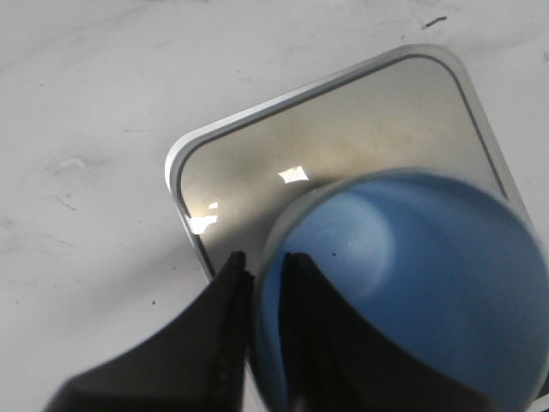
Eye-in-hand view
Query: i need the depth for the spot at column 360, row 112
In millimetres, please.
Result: around 184 mm
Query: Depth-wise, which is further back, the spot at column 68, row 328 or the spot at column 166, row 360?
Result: the spot at column 68, row 328
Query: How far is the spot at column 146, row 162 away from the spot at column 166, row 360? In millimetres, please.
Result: around 161 mm
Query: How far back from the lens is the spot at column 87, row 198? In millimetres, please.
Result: around 213 mm
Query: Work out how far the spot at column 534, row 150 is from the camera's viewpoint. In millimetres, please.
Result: around 231 mm
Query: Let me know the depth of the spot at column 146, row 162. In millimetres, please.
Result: around 215 mm
